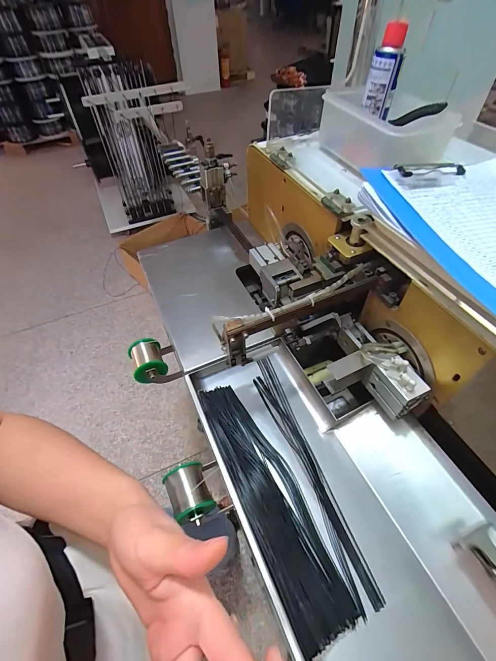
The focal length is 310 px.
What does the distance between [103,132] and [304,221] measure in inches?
79.56

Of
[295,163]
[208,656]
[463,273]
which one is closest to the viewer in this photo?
[208,656]

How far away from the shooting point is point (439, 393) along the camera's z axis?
419mm

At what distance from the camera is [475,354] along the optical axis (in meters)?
0.354

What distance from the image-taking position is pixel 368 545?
0.399m

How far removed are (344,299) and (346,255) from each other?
0.262ft

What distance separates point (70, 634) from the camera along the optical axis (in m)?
0.242

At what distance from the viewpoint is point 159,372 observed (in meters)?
0.661

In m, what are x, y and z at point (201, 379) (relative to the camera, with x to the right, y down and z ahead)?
(-0.086, 0.091, 0.574)

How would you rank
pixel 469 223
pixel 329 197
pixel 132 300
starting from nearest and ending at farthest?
pixel 469 223
pixel 329 197
pixel 132 300

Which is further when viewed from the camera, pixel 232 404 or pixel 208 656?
pixel 232 404

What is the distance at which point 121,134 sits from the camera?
1953 millimetres

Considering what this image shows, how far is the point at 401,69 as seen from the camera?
540 mm

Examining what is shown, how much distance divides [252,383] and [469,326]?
33.8 cm

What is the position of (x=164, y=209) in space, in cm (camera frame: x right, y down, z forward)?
(-56.6, -81.6, 211.6)

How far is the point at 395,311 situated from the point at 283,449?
26.9 centimetres

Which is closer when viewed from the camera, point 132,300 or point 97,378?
point 97,378

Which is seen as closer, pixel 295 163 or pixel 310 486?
pixel 310 486

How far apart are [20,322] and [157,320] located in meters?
0.790

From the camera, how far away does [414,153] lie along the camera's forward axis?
1.671 ft

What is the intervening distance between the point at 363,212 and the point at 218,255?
369mm

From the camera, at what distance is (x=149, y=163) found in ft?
7.168

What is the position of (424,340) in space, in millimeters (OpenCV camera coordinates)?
(239, 13, 423)
